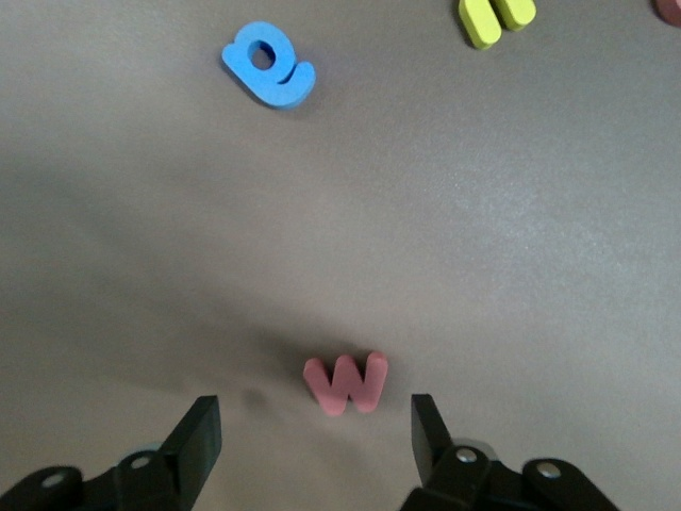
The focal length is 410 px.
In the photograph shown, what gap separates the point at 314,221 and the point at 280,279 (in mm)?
29

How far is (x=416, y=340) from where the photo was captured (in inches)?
7.21

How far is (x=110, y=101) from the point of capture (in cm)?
16.8

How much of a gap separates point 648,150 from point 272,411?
0.652 ft

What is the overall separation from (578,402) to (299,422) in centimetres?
12.9

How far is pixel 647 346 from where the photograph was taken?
184mm

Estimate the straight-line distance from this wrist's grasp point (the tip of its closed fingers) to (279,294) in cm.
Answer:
4.9

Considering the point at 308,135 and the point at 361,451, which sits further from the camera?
the point at 361,451

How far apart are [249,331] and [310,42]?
0.408ft

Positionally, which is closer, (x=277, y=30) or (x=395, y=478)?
(x=277, y=30)

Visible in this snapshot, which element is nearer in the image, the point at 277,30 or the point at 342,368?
the point at 277,30

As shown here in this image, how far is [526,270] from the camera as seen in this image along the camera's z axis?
179mm

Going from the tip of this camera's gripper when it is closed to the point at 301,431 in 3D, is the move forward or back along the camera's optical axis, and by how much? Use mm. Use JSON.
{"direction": "forward", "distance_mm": 26}

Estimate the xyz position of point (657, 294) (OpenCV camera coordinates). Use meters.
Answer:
(0.139, 0.016, 0.181)

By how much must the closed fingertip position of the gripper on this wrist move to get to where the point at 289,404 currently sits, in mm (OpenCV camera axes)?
(-13, 7, 24)

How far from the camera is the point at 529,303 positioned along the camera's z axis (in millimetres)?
181

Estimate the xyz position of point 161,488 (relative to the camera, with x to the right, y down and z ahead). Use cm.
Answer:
(-4.2, 5.3, 9.3)

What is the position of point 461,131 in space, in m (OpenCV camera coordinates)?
(0.049, -0.052, 0.170)

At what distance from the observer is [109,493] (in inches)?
4.02

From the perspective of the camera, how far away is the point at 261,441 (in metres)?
0.190

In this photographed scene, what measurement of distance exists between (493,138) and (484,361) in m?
0.097

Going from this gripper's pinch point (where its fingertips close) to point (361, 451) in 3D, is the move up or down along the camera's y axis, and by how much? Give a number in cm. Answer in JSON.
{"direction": "down", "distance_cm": 3.1}

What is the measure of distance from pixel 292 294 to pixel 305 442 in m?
0.071

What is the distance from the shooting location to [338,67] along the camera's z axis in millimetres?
167

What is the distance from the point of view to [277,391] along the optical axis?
0.187 m
